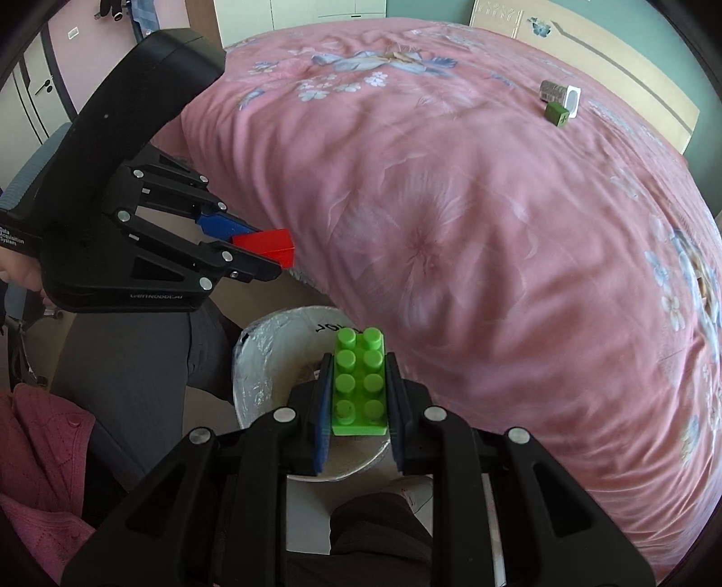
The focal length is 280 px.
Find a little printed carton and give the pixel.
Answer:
(560,92)

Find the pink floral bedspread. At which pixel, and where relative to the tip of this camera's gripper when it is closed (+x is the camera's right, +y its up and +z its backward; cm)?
(451, 203), offset (6.3, 9.9, -4.5)

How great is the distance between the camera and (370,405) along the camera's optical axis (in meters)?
0.09

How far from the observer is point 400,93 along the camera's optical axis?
0.780 feet

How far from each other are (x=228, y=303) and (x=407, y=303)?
0.67 m

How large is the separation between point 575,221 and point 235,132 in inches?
13.26

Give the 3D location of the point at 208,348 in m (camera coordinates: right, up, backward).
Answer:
(-0.206, -0.072, -0.337)

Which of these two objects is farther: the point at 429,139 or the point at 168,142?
the point at 168,142

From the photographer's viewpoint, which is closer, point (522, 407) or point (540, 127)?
point (522, 407)

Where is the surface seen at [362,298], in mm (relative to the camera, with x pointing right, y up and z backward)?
(4, -2, -240)

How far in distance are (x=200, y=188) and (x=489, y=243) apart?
0.20 metres

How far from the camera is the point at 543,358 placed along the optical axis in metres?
0.15

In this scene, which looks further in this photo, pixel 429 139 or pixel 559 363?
pixel 429 139

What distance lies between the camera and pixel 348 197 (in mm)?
204

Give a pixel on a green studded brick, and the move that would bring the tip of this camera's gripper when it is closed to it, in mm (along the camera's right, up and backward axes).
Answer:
[359,384], offset (0, 3, 27)

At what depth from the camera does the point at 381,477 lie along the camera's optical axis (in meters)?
0.53

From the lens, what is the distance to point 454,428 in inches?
2.62

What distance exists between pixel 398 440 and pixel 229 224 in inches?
6.14

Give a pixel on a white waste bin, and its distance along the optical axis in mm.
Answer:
[253,361], 377 mm

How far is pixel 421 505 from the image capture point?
1.506 ft

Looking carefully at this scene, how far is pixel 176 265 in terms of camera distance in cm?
10.5
